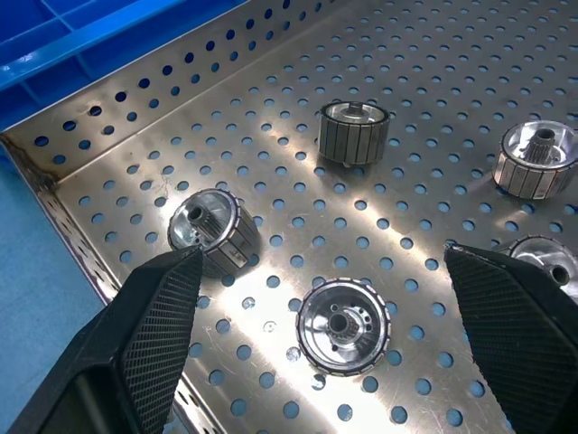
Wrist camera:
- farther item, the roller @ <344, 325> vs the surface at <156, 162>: The surface at <156, 162>.
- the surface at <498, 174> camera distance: 196 millimetres.
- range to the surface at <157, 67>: 206 millimetres.
